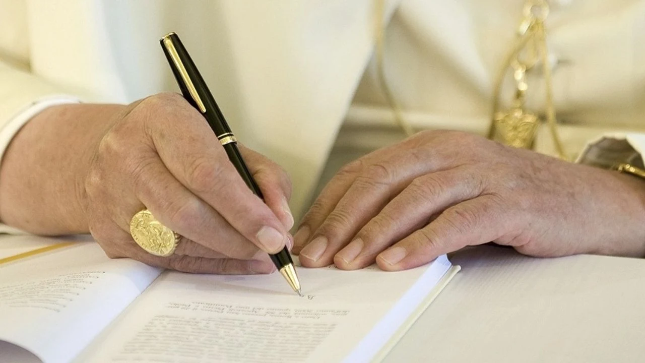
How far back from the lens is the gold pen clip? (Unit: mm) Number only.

524

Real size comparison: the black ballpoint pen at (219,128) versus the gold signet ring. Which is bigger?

black ballpoint pen

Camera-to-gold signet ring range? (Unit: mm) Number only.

503

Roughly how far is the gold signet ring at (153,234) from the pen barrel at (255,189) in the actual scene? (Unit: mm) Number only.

51

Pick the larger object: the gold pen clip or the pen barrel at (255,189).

pen barrel

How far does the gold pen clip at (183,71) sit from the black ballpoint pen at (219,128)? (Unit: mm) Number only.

35

